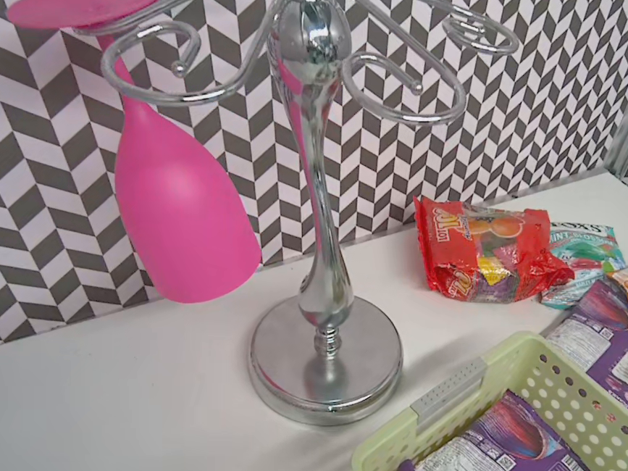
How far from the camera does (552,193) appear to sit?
0.741 meters

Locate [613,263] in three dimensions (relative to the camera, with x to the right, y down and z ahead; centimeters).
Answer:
(38.2, 2.8, 56.9)

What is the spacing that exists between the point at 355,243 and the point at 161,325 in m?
0.248

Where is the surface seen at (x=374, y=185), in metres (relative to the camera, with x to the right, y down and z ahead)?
(0.079, -0.053, 0.611)

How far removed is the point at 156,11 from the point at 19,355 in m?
0.347

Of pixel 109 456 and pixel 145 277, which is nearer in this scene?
pixel 109 456

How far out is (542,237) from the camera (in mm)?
554

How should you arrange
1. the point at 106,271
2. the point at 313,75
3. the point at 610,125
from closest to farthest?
the point at 313,75, the point at 106,271, the point at 610,125

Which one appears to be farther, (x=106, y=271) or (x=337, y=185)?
(x=337, y=185)

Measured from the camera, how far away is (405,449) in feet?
1.193

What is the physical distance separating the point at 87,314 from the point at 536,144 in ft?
2.012

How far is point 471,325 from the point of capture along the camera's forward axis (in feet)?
1.737

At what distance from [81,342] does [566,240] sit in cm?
56.0

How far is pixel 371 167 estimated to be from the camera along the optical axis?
59.6 centimetres

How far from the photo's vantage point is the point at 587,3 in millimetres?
615

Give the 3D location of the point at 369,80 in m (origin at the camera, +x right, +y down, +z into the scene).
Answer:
(0.064, -0.145, 0.538)

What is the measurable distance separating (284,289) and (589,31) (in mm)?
506

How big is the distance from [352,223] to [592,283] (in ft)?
0.999

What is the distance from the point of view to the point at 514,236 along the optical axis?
53.5 cm

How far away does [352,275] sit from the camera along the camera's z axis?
0.586m

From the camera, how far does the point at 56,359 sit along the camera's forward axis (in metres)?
0.495

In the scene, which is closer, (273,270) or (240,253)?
(240,253)

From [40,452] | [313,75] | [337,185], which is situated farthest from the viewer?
[337,185]
